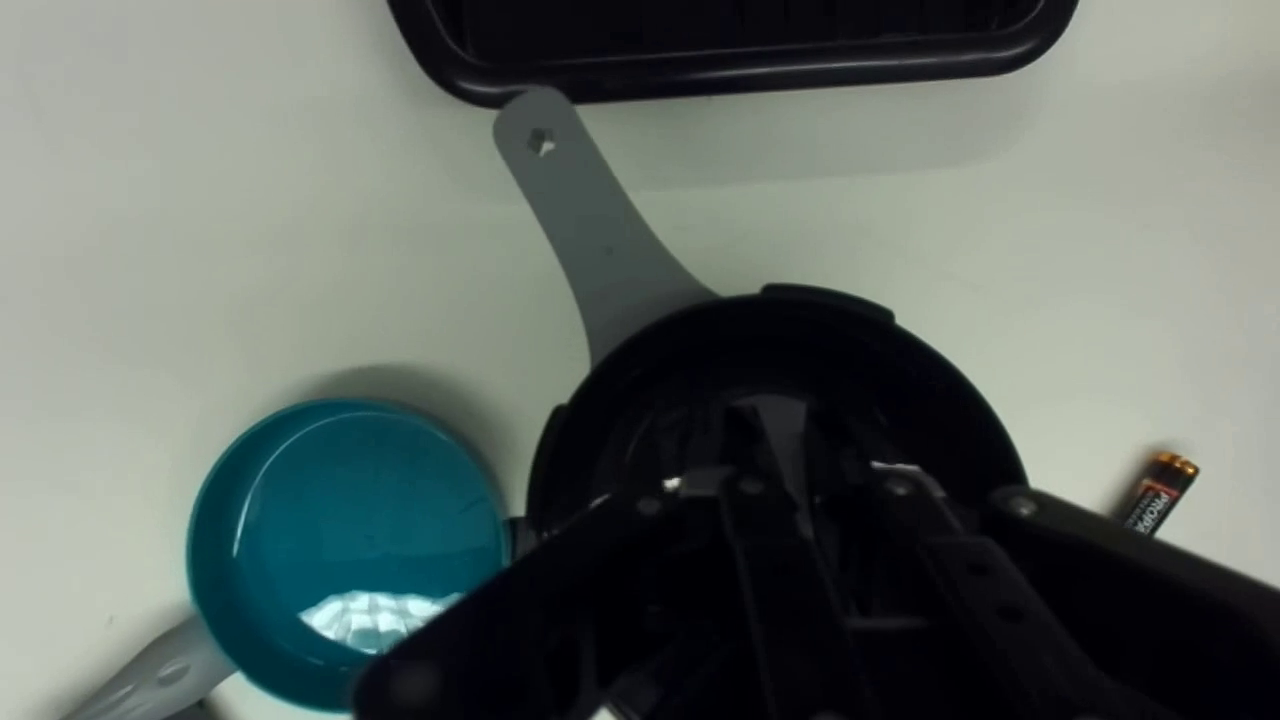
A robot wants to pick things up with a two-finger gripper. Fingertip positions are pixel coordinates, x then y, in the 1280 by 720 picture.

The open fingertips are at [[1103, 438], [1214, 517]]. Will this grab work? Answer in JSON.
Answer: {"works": true}

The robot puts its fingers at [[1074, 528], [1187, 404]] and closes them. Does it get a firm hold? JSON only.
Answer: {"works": false, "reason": "slips"}

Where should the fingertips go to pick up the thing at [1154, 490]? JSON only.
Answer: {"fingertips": [[1119, 460], [1185, 511]]}

